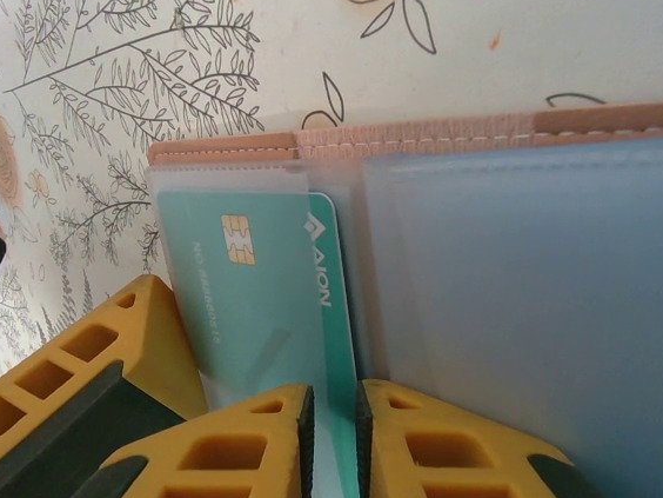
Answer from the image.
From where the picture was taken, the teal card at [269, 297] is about 0.104 m away.
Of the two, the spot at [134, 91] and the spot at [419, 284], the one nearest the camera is the spot at [419, 284].
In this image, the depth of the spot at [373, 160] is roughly 0.081 m.
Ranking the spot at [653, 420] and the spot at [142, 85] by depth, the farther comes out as the spot at [142, 85].
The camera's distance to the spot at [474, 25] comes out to 0.066 m.
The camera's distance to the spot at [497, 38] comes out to 0.065 m.
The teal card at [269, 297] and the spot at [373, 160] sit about 0.041 m from each other.
